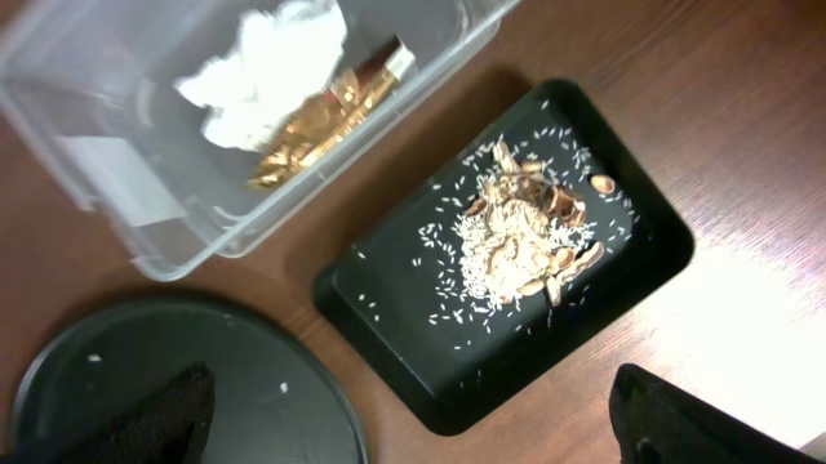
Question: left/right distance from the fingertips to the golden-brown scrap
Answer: left by 0.087 m

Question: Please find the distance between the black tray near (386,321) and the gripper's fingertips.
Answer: 0.302 m

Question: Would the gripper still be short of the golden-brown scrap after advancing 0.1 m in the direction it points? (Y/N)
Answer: Y

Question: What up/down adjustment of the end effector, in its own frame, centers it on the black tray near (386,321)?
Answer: down by 0.169 m

